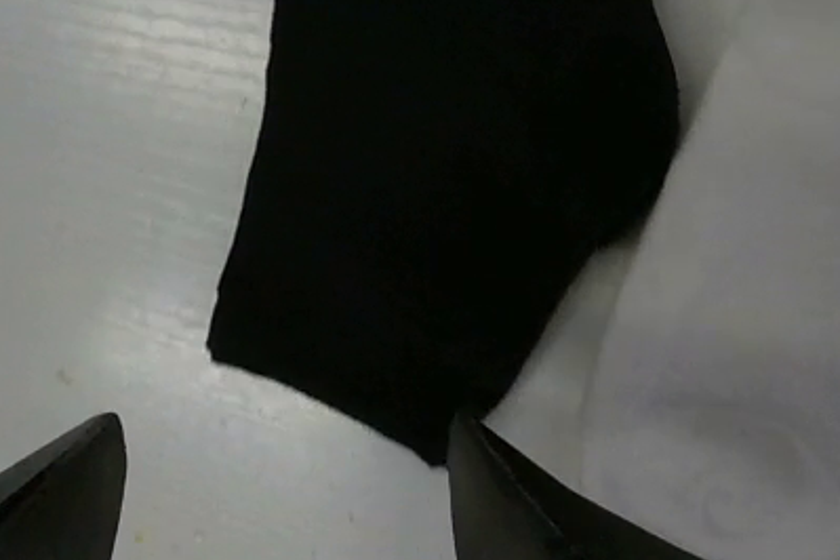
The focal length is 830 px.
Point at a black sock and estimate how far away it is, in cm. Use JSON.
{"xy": [470, 125], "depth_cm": 19.1}
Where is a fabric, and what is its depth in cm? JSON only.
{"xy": [780, 405], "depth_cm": 18.3}
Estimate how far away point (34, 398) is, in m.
0.26
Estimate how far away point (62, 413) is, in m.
0.26
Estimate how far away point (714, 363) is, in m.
0.19
